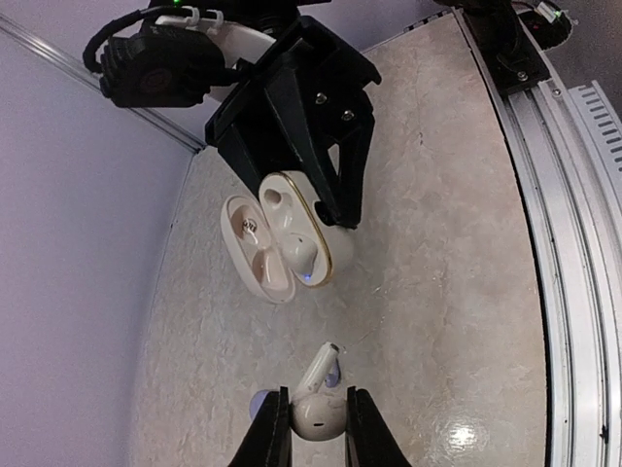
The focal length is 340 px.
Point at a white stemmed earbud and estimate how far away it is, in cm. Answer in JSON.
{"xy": [318, 413], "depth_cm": 8.5}
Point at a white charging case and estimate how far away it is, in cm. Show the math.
Pixel: (258, 229)
Endpoints: (259, 191), (312, 286)
Size in the image = √((312 - 259)² + (286 - 191)²) = 109 px
Actual size ≈ 4.9 cm
Distance from the camera = focal length · actual size / size in the image = 340 · 4.9 / 109 = 15.3 cm
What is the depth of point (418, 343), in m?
0.299
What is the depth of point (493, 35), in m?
0.333
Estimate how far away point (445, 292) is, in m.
0.303
